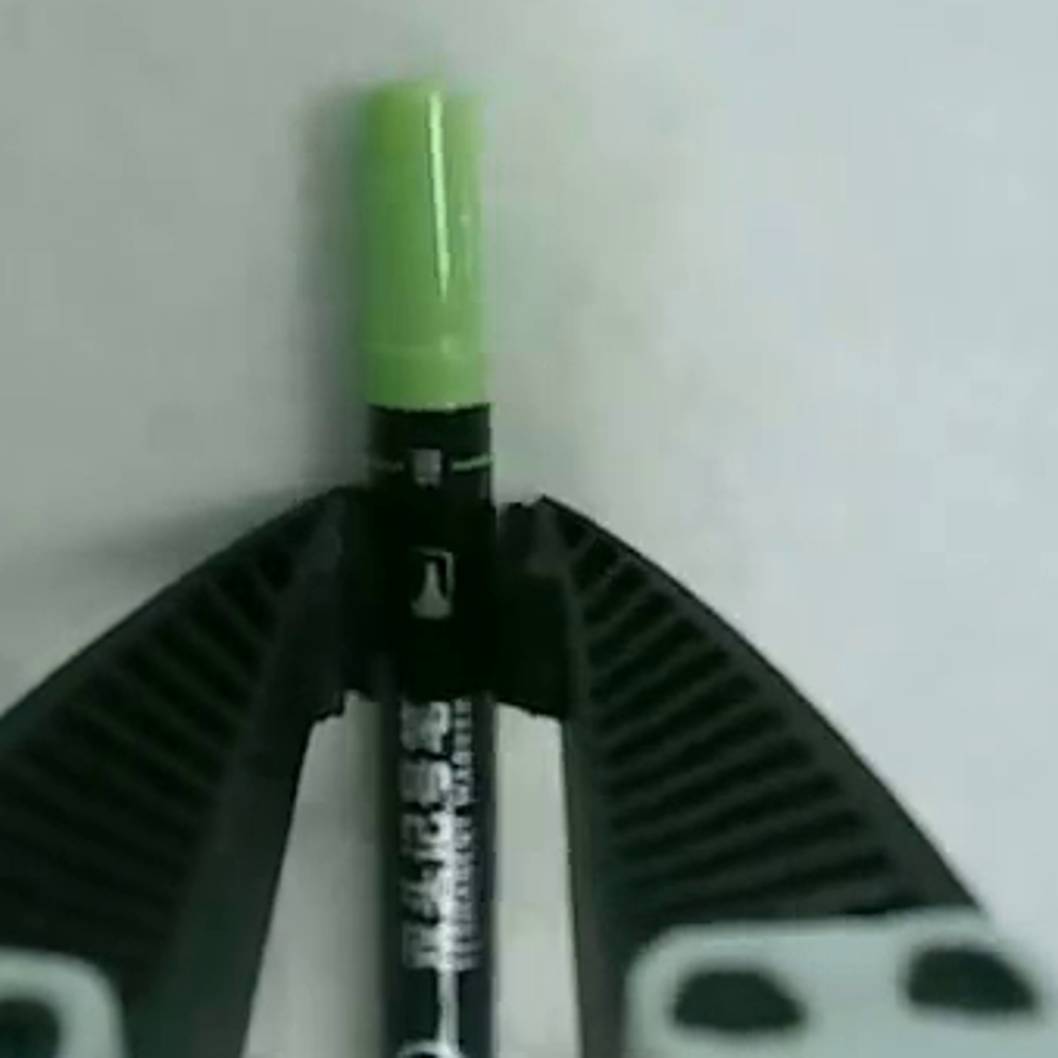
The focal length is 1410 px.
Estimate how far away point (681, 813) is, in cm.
9.3
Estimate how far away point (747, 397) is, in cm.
13.4
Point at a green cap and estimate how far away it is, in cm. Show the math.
Position in the image: (422, 229)
Endpoints: (416, 82), (424, 409)
Span in pixels = sqrt((424 - 416)^2 + (409 - 82)^2) = 327 px
True span: about 2.9 cm
Depth = focal length * true span / span in pixels = 1410 * 2.9 / 327 = 12.5 cm
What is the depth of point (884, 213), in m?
0.132
